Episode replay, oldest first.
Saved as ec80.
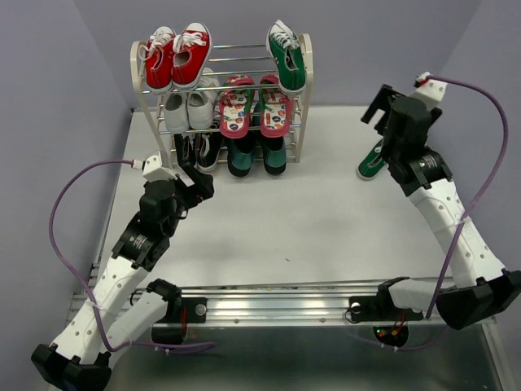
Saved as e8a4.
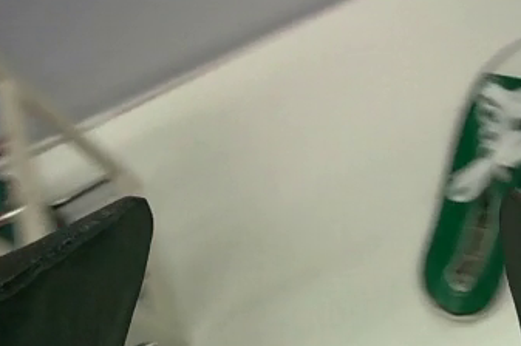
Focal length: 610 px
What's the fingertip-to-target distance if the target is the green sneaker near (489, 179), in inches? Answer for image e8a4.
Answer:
12.5 inches.
